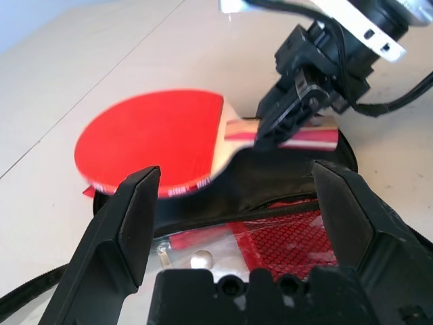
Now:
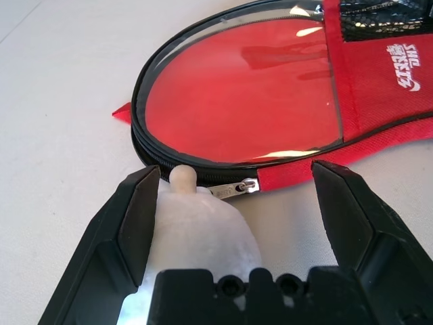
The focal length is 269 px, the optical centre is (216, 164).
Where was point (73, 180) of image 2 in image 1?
hidden
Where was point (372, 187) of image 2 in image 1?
hidden
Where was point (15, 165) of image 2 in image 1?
[86, 217]
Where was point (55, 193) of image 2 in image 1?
hidden
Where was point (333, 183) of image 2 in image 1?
on the gripper
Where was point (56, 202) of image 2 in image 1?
hidden
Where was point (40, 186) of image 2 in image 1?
hidden
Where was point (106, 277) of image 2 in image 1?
on the gripper
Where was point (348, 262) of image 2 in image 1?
on the gripper
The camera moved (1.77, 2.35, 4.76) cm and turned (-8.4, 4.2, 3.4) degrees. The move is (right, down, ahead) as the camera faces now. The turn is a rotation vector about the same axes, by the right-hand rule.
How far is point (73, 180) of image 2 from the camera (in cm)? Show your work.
In image 1: hidden, so can't triangulate
Depth by eye ≈ 20.8 cm
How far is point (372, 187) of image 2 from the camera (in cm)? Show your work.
In image 1: hidden, so can't triangulate
Depth by eye ≈ 15.9 cm
